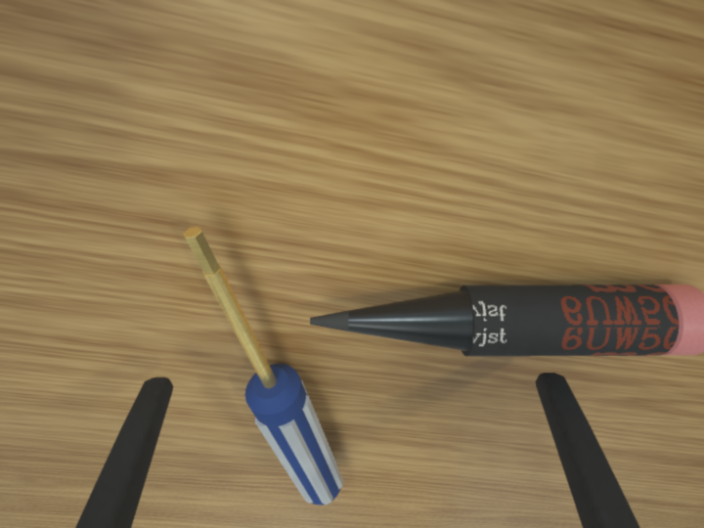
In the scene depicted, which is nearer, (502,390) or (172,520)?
(502,390)

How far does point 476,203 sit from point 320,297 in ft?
0.143

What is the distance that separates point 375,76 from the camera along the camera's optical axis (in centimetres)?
6.9

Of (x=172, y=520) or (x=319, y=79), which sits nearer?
(x=319, y=79)

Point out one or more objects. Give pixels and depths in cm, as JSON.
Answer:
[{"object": "marker", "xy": [541, 320], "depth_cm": 9.1}, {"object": "screwdriver", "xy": [276, 396], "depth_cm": 11.4}]

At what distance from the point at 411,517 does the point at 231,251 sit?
7.89 inches

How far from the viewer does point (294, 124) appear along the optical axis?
74mm

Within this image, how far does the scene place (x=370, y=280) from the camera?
4.00 inches

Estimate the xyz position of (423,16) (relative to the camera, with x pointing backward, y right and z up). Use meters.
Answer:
(-0.063, 0.011, 0.036)

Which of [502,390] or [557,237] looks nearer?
[557,237]

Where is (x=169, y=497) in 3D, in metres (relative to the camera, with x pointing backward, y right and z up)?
(-0.205, -0.087, -0.112)

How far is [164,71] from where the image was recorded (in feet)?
0.224

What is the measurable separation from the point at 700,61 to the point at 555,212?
0.032 m

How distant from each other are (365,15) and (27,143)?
0.064m

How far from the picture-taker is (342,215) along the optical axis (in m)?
0.088

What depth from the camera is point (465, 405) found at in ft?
0.471

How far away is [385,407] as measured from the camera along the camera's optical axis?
0.144 metres

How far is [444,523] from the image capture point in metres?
0.235
